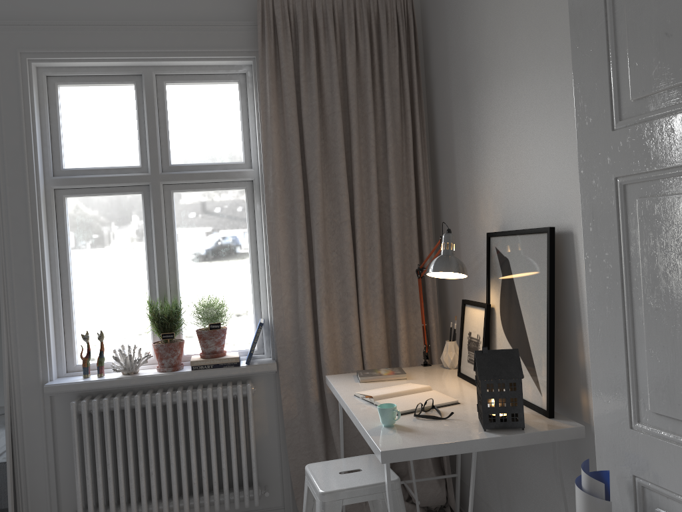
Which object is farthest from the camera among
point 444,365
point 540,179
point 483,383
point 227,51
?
point 227,51

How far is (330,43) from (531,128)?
1283 mm

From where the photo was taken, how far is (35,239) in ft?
9.20

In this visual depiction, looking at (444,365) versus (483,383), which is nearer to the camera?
(483,383)

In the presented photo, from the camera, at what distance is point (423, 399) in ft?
7.15

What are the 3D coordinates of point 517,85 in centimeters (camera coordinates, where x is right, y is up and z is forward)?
(64, 61, 215)

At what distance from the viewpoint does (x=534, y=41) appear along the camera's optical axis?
2018 millimetres

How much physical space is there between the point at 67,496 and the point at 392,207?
2.11 meters

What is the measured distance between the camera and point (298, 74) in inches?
117

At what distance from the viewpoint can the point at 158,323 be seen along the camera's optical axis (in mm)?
2861

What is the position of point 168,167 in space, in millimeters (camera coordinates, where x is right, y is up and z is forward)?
(-880, 444, 3019)

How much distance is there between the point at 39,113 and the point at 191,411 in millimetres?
1624

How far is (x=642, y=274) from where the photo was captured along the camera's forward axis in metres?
1.36

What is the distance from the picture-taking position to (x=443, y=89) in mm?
2903

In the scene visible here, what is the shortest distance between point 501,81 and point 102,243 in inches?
80.7

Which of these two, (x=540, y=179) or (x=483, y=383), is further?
(x=540, y=179)

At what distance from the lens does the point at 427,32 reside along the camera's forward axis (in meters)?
3.08

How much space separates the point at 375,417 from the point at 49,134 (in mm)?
2122

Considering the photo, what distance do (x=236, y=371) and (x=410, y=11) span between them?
2024mm

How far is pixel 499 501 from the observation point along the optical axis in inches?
101

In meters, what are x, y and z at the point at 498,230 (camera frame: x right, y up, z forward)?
(0.64, 0.10, 2.39)

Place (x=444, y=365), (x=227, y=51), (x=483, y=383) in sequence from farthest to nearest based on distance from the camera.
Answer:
(x=227, y=51)
(x=444, y=365)
(x=483, y=383)
